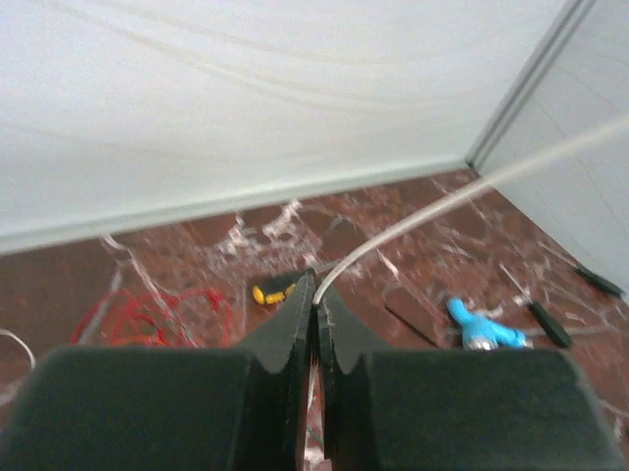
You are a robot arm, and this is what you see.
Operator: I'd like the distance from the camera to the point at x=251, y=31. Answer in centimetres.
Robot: Its depth is about 38.3 centimetres.
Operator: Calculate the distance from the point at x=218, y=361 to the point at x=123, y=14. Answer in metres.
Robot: That's roughly 0.377 metres.
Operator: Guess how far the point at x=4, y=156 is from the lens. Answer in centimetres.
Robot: The depth is 35.2 centimetres.
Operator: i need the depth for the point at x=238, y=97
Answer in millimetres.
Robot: Close to 431 millimetres.
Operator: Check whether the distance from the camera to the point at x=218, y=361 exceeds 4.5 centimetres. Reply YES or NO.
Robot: NO
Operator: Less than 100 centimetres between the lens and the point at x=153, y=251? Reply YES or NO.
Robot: YES
